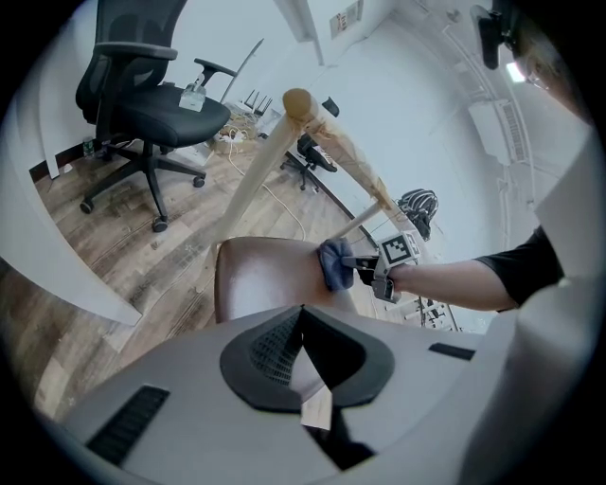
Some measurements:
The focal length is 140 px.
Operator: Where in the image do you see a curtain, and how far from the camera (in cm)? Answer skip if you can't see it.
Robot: skip
